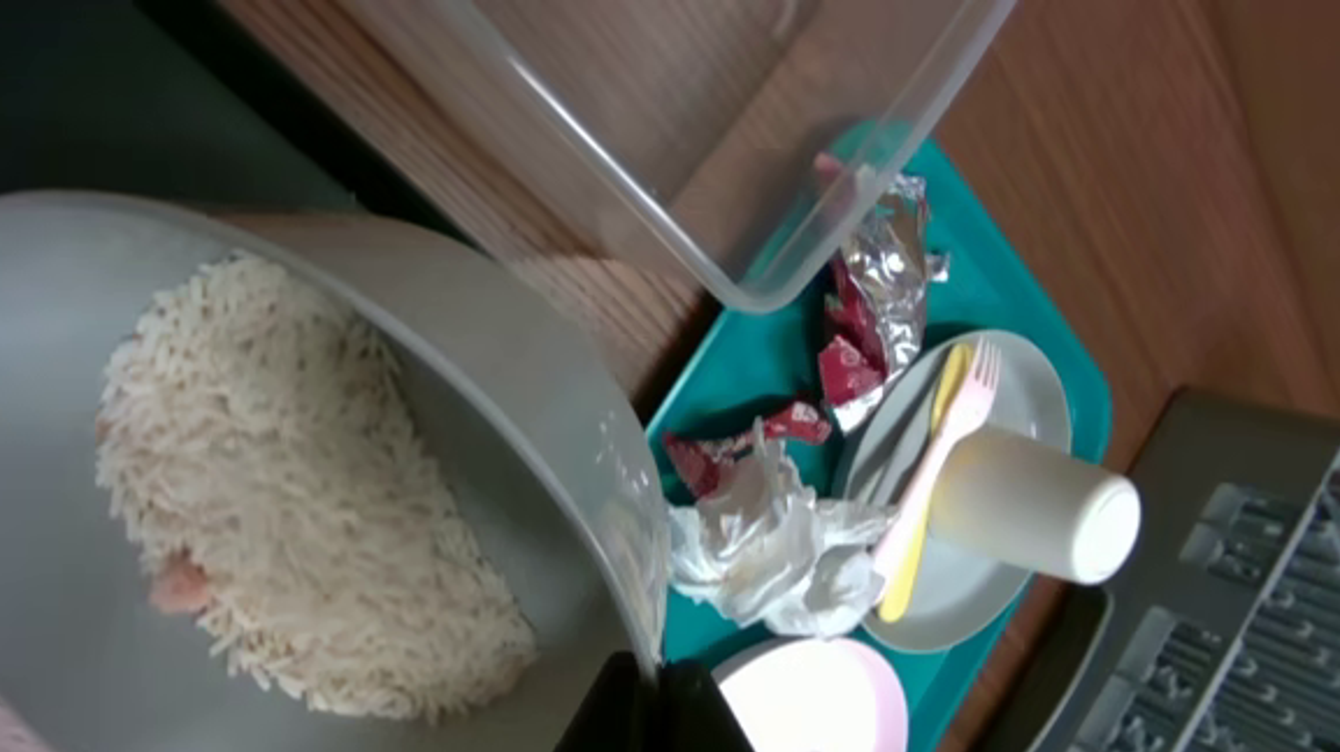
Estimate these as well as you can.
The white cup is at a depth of 14.9 in.
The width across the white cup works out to 2.5 in.
